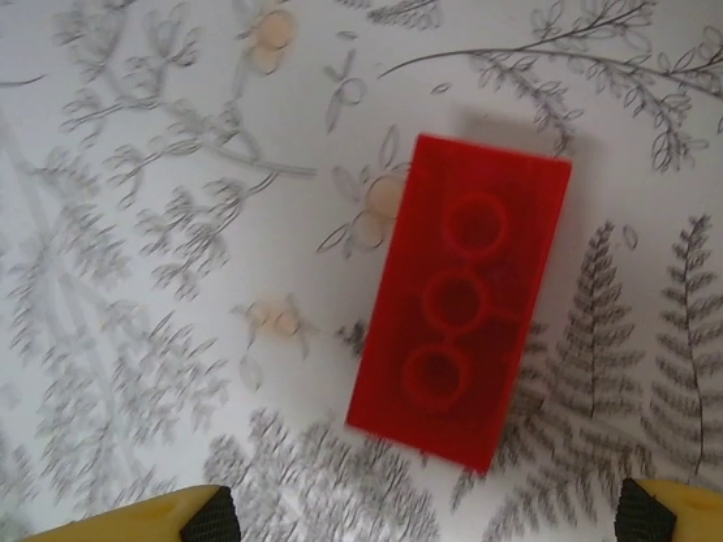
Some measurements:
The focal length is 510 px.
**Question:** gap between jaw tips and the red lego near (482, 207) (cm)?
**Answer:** 5.8

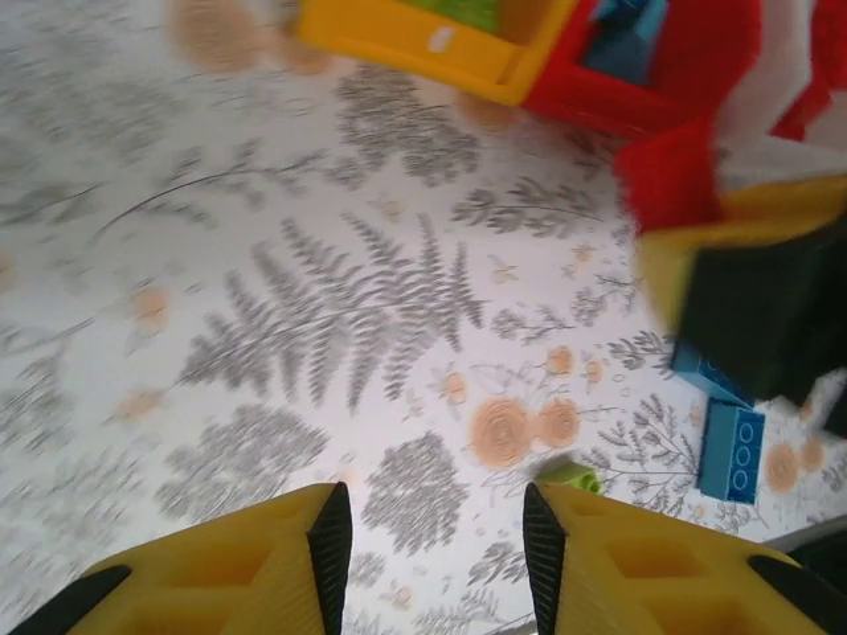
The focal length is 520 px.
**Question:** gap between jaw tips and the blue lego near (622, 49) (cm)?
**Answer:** 30.0

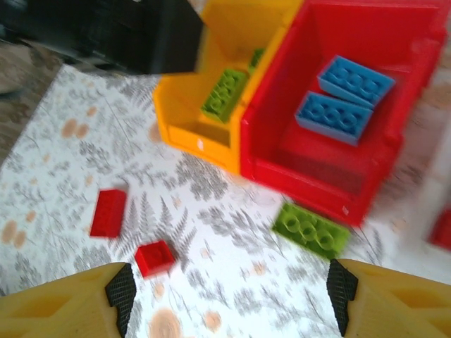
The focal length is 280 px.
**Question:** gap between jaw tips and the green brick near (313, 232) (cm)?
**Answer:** 16.7

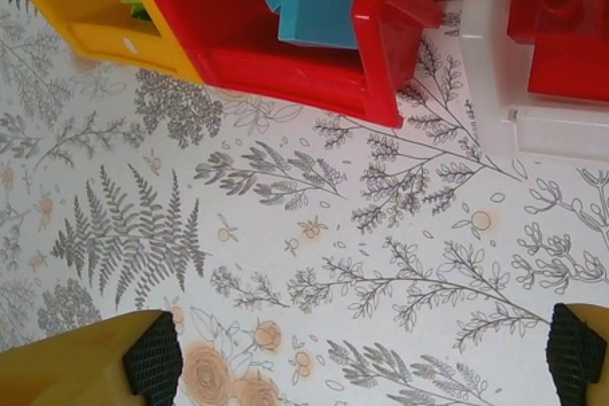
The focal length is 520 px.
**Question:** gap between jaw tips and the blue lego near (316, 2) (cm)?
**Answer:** 17.9

